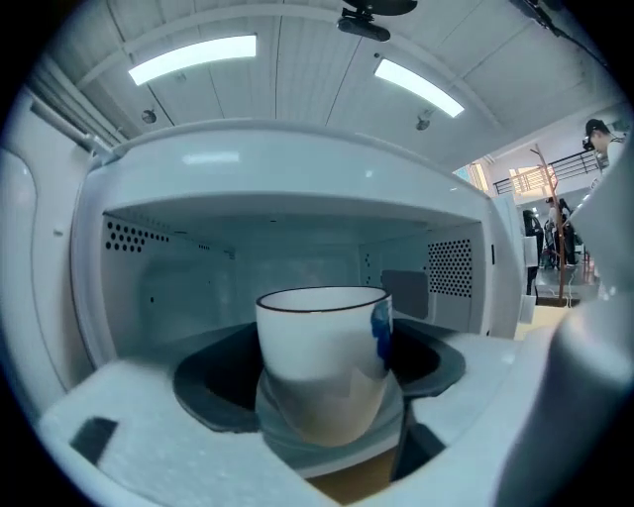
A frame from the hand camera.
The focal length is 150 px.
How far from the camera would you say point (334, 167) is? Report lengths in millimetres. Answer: 67 mm.
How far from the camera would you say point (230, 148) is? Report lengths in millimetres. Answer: 53 mm.
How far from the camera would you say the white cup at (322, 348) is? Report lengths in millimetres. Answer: 54 mm.
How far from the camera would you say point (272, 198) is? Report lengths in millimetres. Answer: 67 mm.
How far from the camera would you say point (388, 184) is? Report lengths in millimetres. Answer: 76 mm.
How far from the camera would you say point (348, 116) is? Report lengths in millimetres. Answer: 1606 mm.
